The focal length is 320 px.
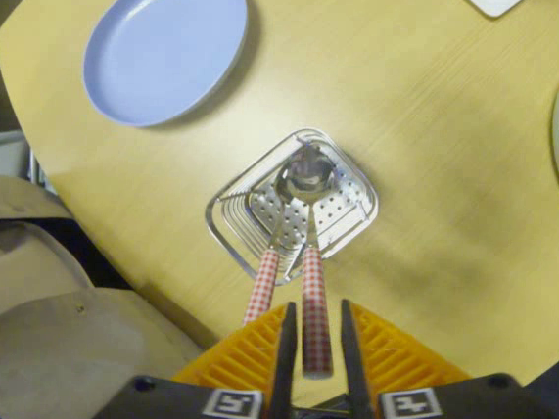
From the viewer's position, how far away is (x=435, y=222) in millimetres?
278

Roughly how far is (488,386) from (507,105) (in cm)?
30.2

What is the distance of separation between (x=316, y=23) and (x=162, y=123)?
0.659ft

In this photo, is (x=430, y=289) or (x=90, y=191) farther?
(x=90, y=191)

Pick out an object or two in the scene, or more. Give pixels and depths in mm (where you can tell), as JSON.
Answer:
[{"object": "yellow table", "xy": [420, 81], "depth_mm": 257}, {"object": "empty blue plate", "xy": [165, 44], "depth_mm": 295}, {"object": "wire cutlery holder", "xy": [353, 218]}, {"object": "fork", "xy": [262, 285]}, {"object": "checked-handled spoon", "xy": [314, 287]}]

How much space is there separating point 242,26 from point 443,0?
21.4cm

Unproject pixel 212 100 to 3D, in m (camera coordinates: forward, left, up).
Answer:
(0.302, 0.070, 0.123)

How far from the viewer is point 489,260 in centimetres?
27.2

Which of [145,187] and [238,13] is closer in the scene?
[238,13]

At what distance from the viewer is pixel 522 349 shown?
0.280m

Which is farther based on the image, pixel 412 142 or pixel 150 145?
pixel 150 145

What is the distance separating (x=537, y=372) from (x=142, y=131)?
628 mm

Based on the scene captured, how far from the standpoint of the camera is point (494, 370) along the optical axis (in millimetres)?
292

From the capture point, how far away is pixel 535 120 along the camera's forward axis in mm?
235

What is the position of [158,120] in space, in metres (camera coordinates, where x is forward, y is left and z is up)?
(0.292, 0.124, 0.097)

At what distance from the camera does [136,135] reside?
330mm

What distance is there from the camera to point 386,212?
287 mm

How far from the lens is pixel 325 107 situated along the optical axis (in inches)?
11.07
